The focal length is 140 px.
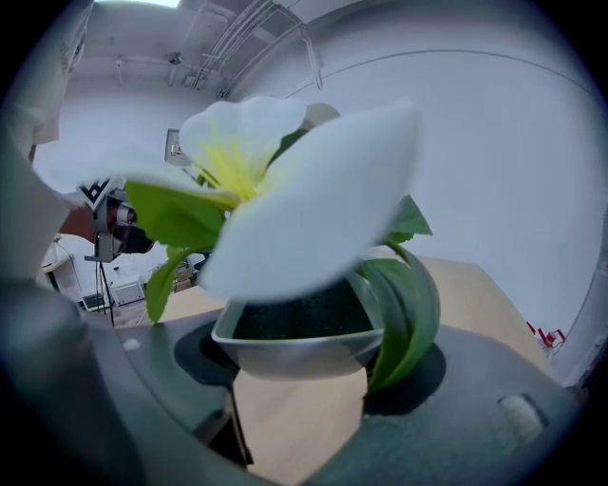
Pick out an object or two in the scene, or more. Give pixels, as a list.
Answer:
- table [475,285]
- potted plant [300,345]
- white flower [284,179]

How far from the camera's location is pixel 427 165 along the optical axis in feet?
1.90

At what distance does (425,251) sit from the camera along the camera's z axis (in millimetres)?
664

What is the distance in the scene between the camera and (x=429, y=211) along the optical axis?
0.62 meters

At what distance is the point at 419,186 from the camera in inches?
24.95

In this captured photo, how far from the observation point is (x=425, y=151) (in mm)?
565

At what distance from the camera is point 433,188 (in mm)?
585
